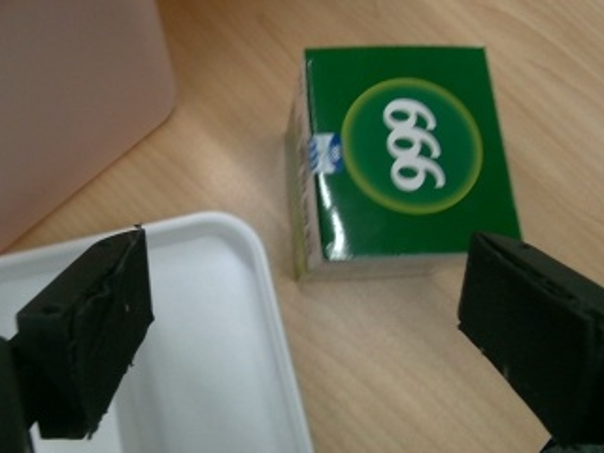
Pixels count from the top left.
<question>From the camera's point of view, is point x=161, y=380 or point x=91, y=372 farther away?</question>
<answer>point x=161, y=380</answer>
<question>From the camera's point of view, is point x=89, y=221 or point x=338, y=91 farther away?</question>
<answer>point x=89, y=221</answer>
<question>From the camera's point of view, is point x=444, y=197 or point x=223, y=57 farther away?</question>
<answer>point x=223, y=57</answer>
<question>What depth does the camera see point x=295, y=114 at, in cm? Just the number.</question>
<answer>19.6</answer>
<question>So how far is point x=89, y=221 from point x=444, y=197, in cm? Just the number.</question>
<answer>17.5</answer>
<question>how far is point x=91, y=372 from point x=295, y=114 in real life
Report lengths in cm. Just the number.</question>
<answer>15.4</answer>
